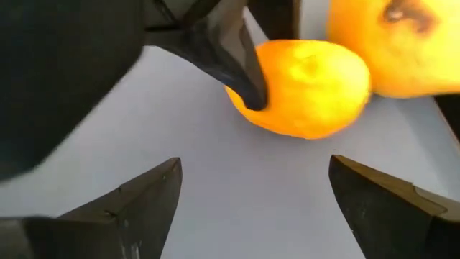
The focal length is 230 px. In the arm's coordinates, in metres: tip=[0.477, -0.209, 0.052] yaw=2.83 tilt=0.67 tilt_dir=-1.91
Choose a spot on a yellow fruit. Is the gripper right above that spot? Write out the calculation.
Yellow fruit: at (315, 73)
Going straight down, the gripper lands at: (244, 178)
Offset right in the picture ≈ 0.031 m
Offset up in the picture ≈ 0.045 m
Picture right, in the arm's axes = (cos(yaw), sin(yaw)) = (cos(2.83), sin(2.83)) = (-0.952, 0.307)
Picture up, in the arm's axes = (-sin(yaw), cos(yaw)) = (-0.307, -0.952)
Move = offset right * picture right + offset up * picture up = 0.031 * (-0.952, 0.307) + 0.045 * (-0.307, -0.952) = (-0.043, -0.033) m
New position = tip + move = (0.477, -0.209) + (-0.043, -0.033) = (0.434, -0.242) m
Distance to move = sqrt((-0.043)^2 + (-0.033)^2) = 0.054 m
Lined up (within 0.02 m)? 0.054 >= 0.02, so no
